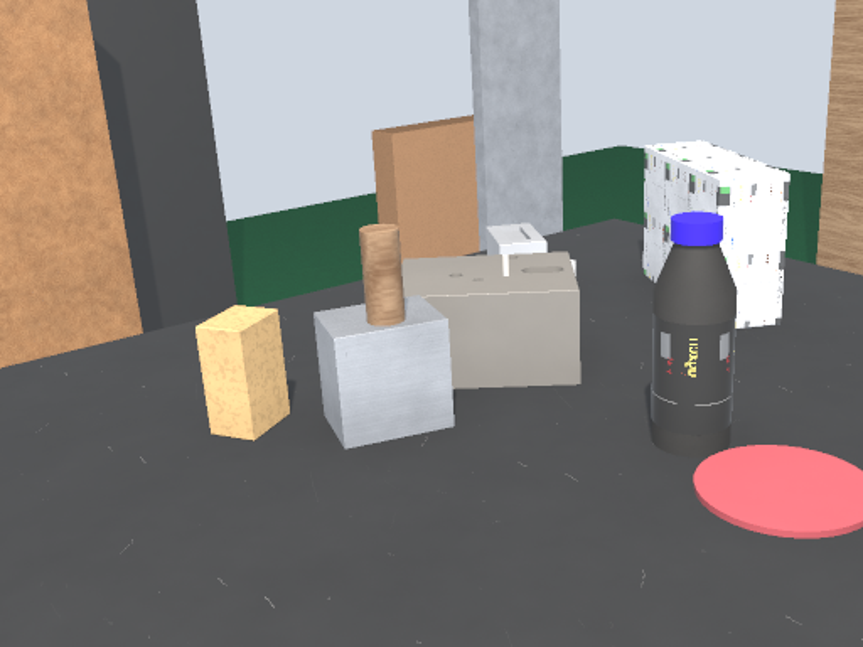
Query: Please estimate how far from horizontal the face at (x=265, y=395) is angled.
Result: 90 degrees
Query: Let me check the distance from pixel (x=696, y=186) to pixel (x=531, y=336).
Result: 21 cm
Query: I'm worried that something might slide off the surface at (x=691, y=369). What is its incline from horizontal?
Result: 90 degrees
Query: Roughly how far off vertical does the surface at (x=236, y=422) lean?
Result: 0 degrees
